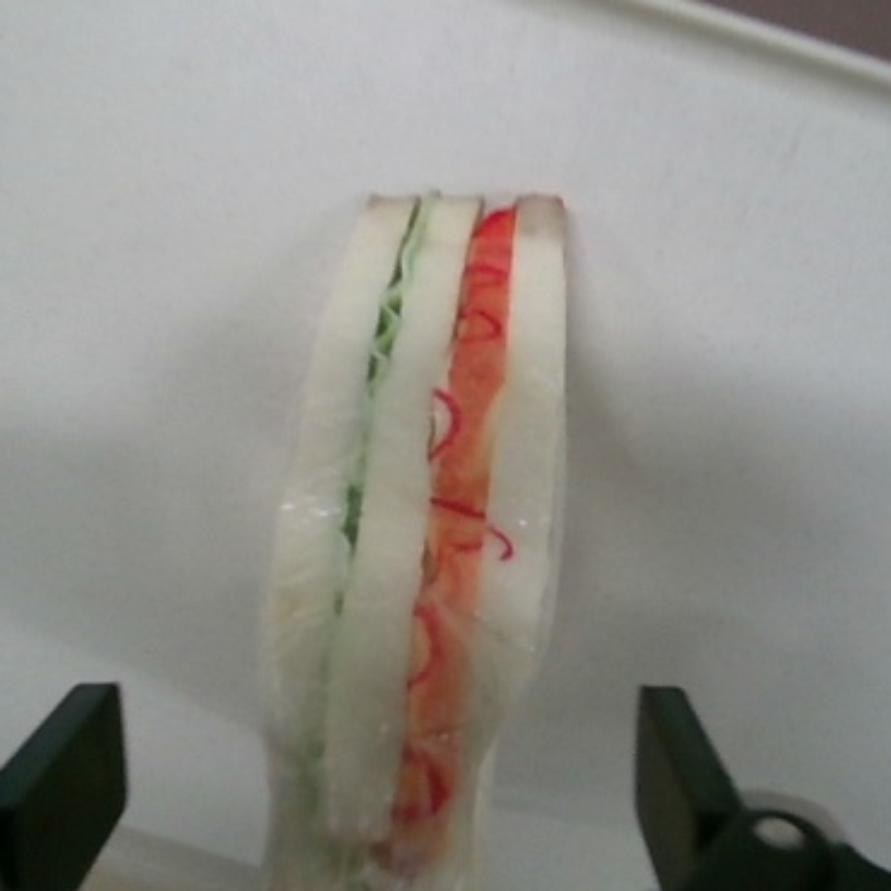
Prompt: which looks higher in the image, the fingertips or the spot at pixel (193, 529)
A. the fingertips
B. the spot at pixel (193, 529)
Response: B

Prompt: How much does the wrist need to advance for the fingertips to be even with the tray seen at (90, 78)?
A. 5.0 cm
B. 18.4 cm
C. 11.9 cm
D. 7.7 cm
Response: D

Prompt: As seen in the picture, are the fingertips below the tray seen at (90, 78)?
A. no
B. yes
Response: B

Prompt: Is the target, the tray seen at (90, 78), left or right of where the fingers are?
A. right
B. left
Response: B

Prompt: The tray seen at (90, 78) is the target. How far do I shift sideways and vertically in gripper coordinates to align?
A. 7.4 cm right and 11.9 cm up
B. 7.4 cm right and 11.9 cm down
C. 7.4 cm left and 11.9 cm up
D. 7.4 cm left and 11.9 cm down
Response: C

